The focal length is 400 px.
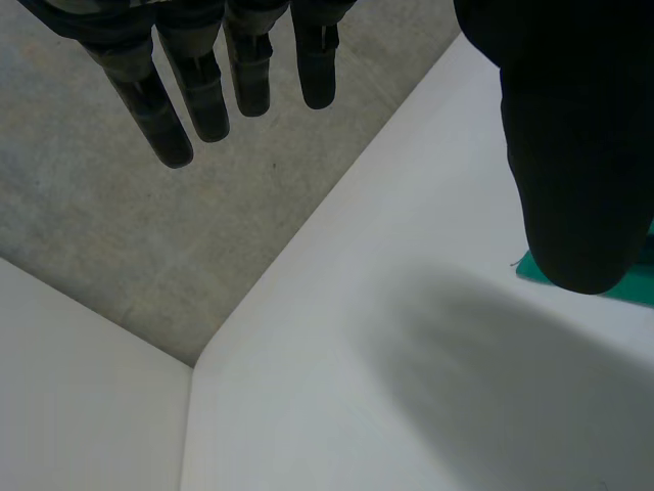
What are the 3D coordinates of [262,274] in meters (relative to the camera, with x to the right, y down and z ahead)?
(-0.113, 0.044, 0.689)

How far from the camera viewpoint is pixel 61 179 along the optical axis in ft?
1.907

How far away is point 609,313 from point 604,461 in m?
0.074

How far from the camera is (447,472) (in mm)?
217

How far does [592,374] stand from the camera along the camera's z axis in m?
0.194

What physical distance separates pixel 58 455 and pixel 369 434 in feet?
1.021

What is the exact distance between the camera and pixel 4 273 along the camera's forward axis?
0.556 metres

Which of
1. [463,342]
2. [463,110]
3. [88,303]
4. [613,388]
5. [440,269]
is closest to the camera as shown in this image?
[613,388]

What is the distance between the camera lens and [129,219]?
617 millimetres

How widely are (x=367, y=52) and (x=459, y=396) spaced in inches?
22.50

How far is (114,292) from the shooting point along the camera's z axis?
0.639 metres

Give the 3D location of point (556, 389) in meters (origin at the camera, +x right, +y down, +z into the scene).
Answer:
(0.116, 0.071, 0.202)

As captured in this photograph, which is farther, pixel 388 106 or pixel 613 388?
pixel 388 106

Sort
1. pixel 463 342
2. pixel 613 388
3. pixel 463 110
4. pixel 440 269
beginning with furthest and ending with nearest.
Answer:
pixel 463 110 > pixel 440 269 > pixel 463 342 > pixel 613 388

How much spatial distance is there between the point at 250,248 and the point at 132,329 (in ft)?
0.777

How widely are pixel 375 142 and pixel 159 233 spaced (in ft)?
1.233

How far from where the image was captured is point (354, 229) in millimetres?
521

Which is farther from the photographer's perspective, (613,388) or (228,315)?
(228,315)

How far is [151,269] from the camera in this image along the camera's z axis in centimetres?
64.5

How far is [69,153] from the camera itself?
0.576 m

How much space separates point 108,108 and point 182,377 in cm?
42.1

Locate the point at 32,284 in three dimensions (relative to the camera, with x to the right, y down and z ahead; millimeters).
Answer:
(-430, 52, 578)
